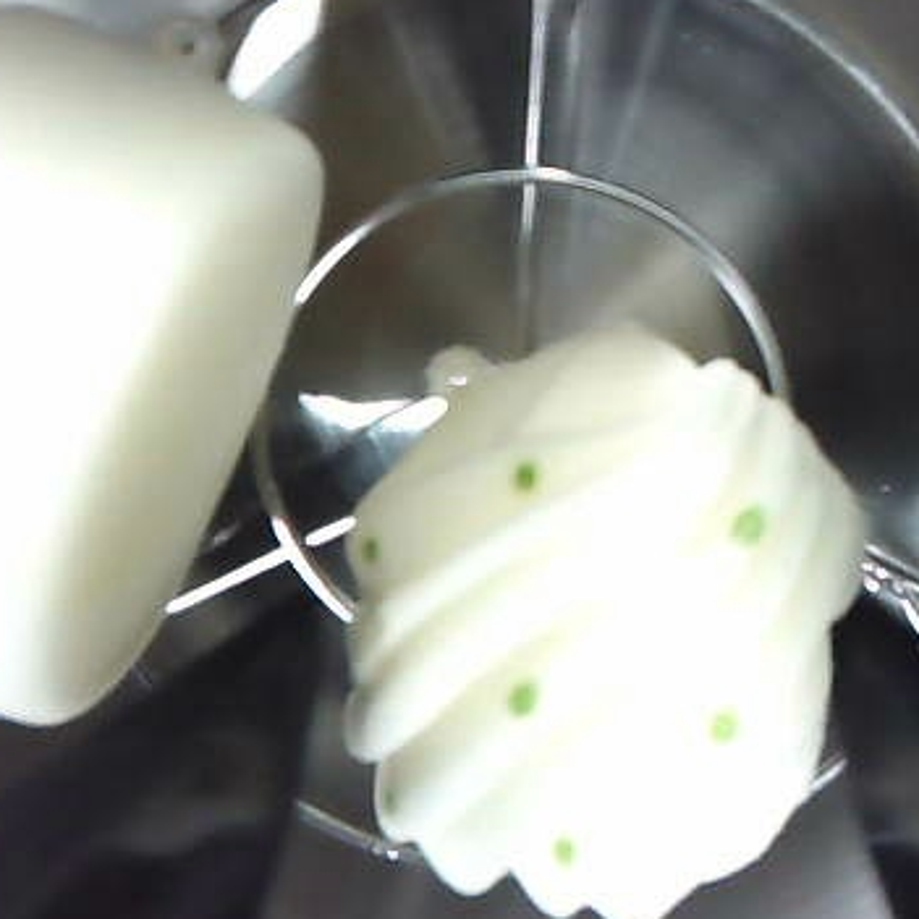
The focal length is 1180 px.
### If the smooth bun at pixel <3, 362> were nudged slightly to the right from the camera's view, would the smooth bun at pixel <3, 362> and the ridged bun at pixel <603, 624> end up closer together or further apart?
closer together

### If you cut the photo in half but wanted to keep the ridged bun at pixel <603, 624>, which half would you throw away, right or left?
left

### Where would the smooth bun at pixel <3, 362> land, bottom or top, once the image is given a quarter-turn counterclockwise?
bottom

